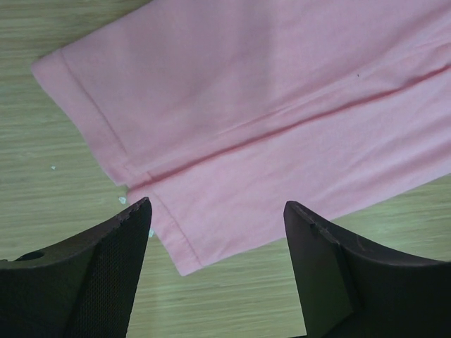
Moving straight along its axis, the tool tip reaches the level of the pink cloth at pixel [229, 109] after 8.8 cm.
